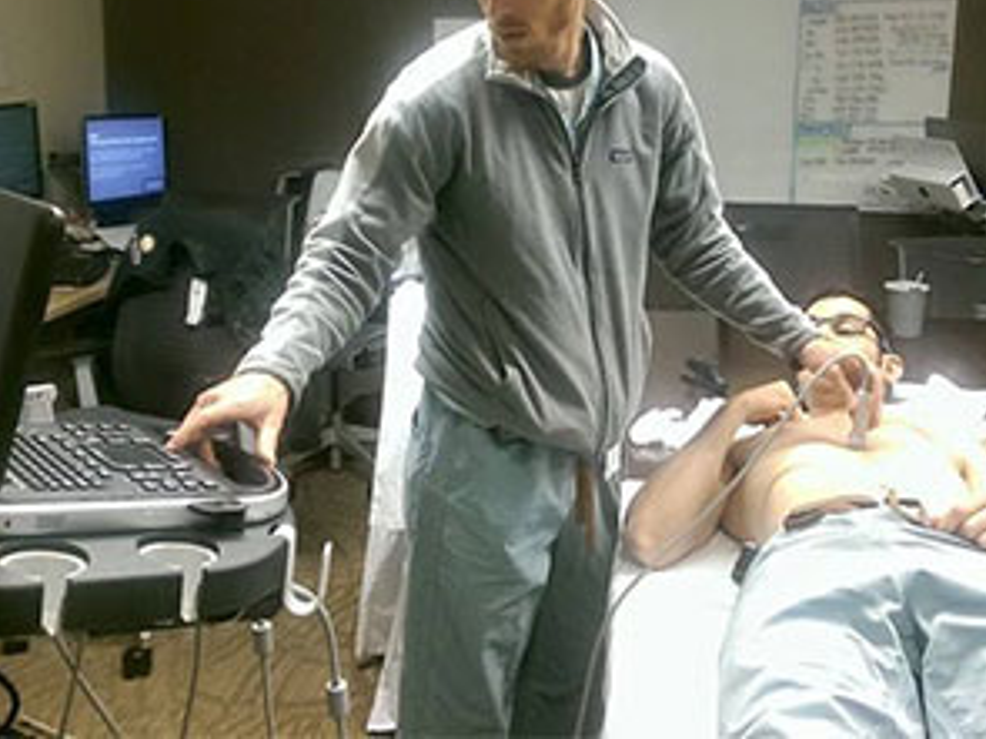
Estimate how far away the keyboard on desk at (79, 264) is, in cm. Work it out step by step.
Edge pixels: (55, 264), (110, 268)
Physical span ≈ 15.4 cm
Apparent span = √((110 - 55)² + (268 - 264)²) = 55 px
Focal length ≈ 1210 px
Distance = focal length · physical span / apparent span = 1210 · 15.4 / 55 = 338.8 cm
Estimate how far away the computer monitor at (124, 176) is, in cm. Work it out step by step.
Edge pixels: (124, 113), (124, 224)
Physical span ≈ 36.8 cm
Apparent span = 224 - 113 = 111 px
Distance = focal length · physical span / apparent span = 1210 · 36.8 / 111 = 401.2 cm
